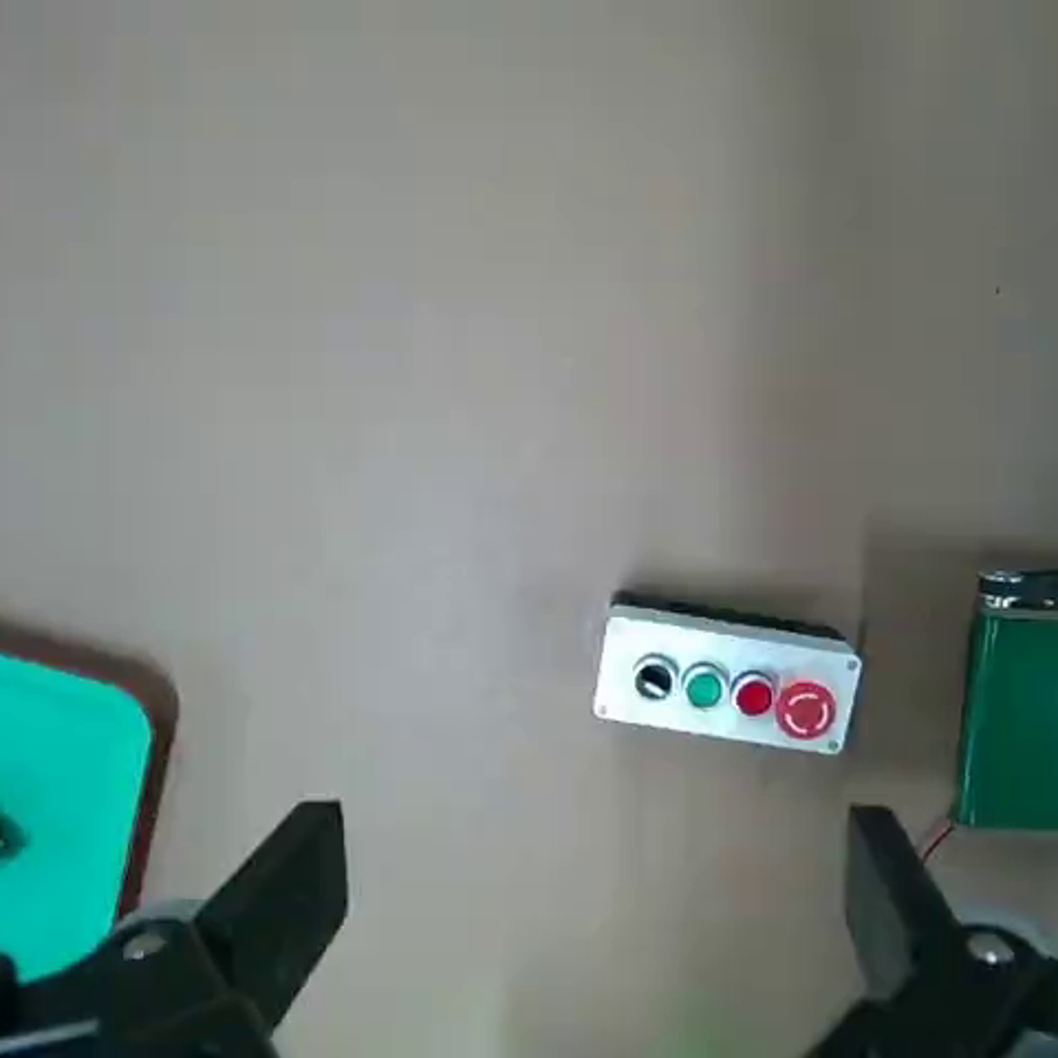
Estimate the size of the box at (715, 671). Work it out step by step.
Physical size ≈ 17.1 cm
Edges: (601, 652), (855, 695)
Apparent size = √((855 - 601)² + (695 - 652)²) = 258 px
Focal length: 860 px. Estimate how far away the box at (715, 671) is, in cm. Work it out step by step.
Distance = focal length × physical size / apparent size = 860 × 17.1 / 258 = 57.0 cm
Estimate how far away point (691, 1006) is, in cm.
68.5
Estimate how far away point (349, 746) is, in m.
0.641
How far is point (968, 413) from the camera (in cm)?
60.2
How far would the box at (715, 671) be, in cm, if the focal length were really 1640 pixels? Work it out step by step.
Distance = focal length × physical size / apparent size = 1640 × 17.1 / 258 = 108.7 cm
